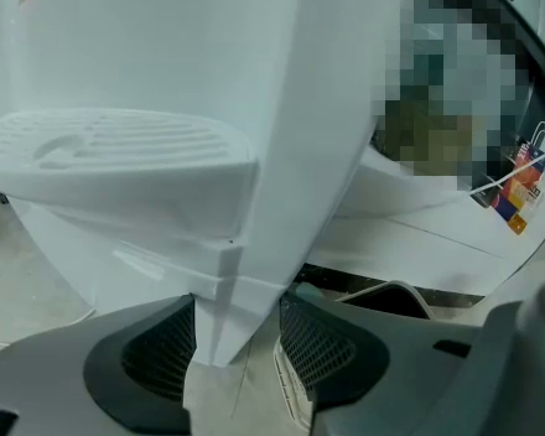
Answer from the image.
Please determine whether pixel column 399, row 243 is closer to the camera than pixel column 325, row 312.
no
I'd like the distance from the camera to pixel column 275, row 283.
3.2 inches
Estimate how far from the lens pixel column 276, row 135 is.
1.8 inches
Checking: how far is pixel column 122, row 61 from my camera right now?
1.8 inches
I want to know how far pixel column 232, row 68 is from the camera.
1.9 inches
How far do you reckon pixel column 275, row 283 is from pixel column 276, row 135?
2.4 inches
